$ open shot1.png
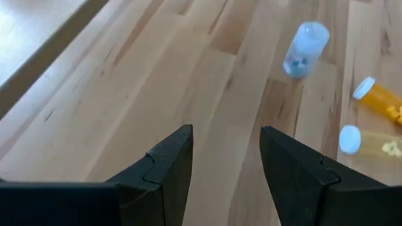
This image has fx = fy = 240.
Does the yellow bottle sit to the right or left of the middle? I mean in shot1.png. right
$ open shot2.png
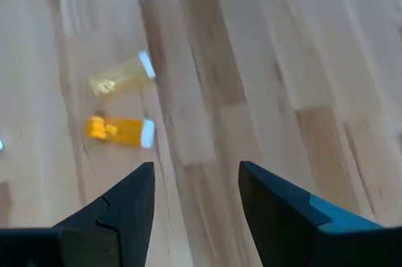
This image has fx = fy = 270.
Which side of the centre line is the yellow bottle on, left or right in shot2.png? left
